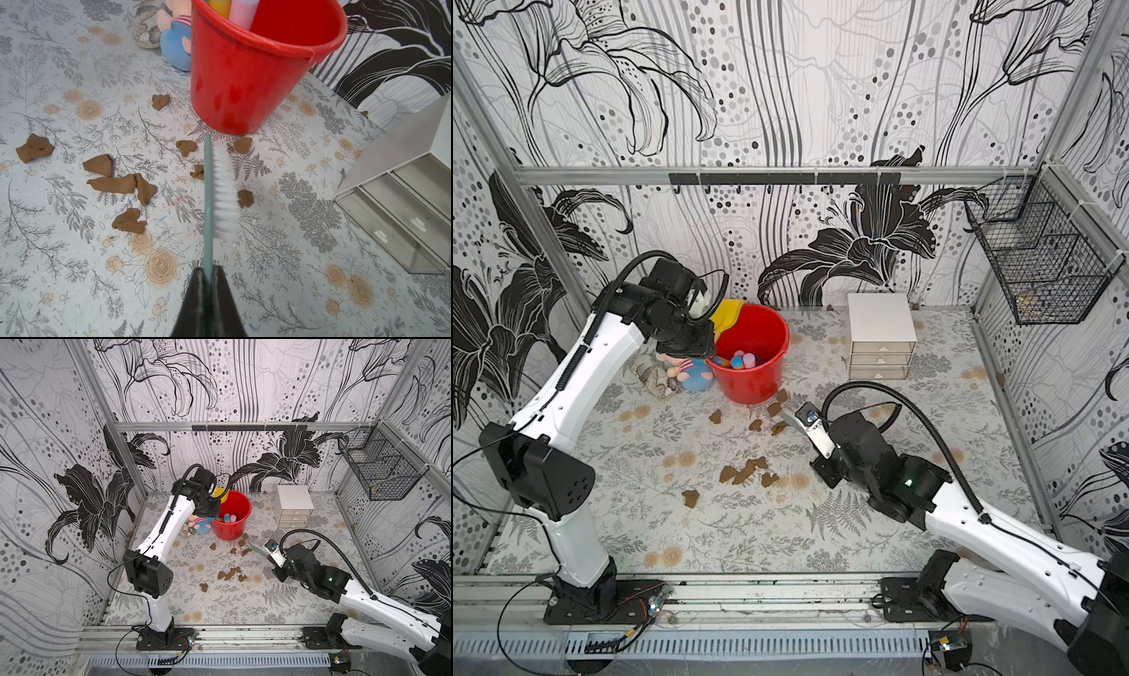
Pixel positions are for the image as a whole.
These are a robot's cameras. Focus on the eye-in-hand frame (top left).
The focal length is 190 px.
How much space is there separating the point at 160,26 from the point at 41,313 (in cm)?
42.0

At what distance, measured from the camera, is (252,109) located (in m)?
0.299

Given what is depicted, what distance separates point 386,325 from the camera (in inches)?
11.62

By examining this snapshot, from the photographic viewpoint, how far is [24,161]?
240 millimetres

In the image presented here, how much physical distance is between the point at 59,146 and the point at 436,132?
0.508m

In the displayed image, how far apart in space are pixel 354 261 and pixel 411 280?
4.03 inches

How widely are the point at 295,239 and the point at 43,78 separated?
49.0 centimetres

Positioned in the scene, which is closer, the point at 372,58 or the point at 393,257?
the point at 393,257

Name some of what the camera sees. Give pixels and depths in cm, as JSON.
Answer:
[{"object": "brush", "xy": [222, 185], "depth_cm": 11.9}]

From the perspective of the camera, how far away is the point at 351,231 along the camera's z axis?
34.6 centimetres

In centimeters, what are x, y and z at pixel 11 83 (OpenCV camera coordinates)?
(-35.3, -13.0, 28.6)

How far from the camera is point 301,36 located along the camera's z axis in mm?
317

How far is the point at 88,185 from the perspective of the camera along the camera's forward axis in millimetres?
258

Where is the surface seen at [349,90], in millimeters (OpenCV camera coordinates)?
(311, -185, 522)

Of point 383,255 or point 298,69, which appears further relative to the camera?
point 383,255

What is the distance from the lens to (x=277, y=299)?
0.266 meters

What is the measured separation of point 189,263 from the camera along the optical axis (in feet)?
0.834

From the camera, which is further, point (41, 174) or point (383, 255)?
point (383, 255)
